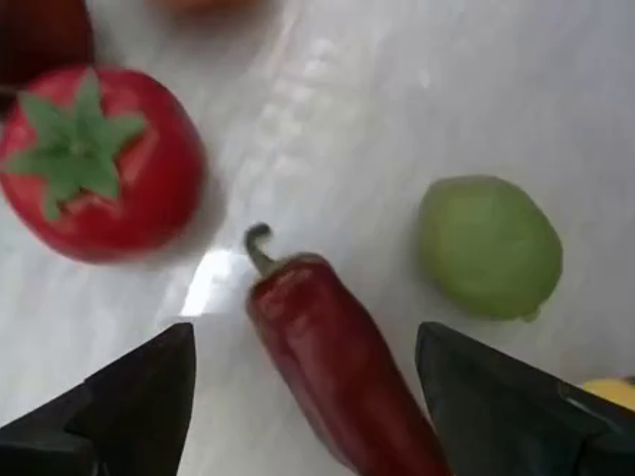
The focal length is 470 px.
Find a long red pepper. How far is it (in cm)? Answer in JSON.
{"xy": [339, 360], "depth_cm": 16.8}
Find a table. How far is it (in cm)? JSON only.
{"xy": [606, 117], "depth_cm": 20.7}
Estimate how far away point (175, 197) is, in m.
0.155
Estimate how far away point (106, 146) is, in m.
0.142
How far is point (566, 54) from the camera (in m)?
0.209
